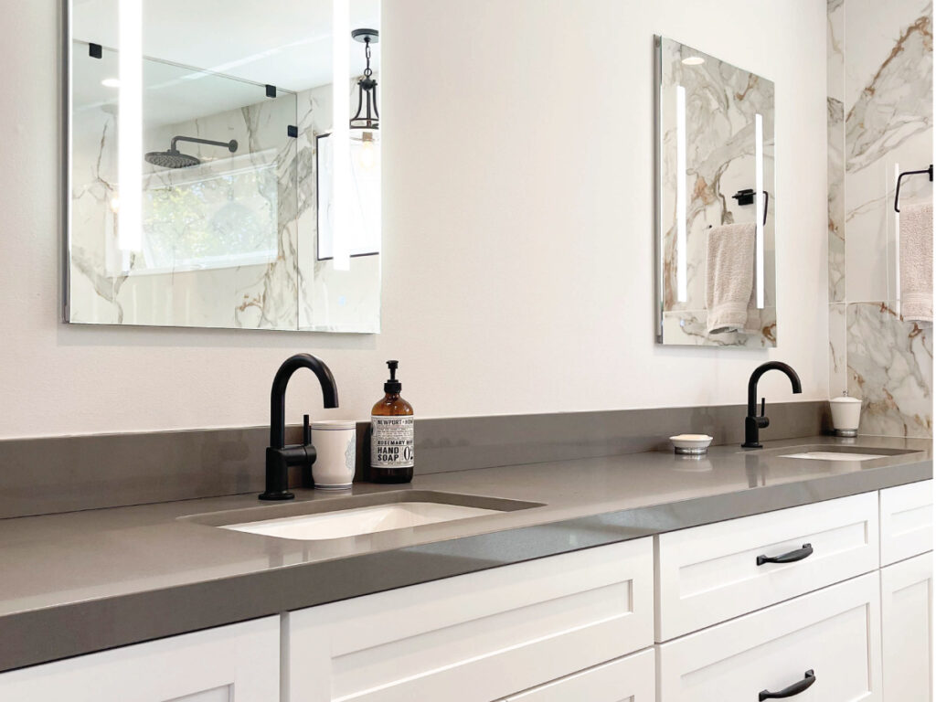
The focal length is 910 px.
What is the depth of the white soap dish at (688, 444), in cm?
217.0
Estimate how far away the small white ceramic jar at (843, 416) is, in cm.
284.2
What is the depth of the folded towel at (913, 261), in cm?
275.8
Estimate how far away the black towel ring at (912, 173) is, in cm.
286.7
